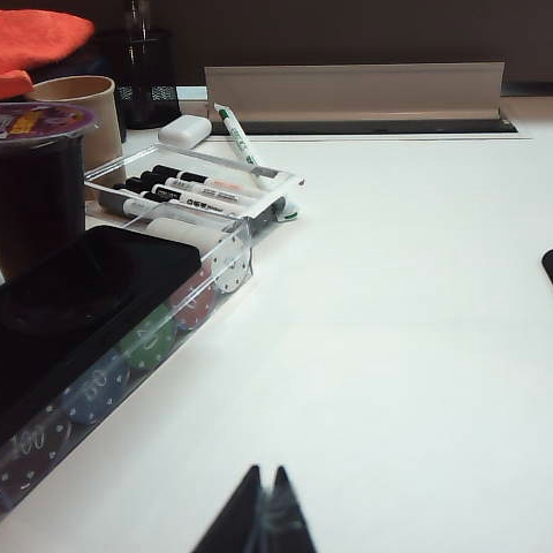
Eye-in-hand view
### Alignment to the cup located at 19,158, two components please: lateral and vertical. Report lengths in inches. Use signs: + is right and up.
-5.9, +0.0

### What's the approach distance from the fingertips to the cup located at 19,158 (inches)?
8.1

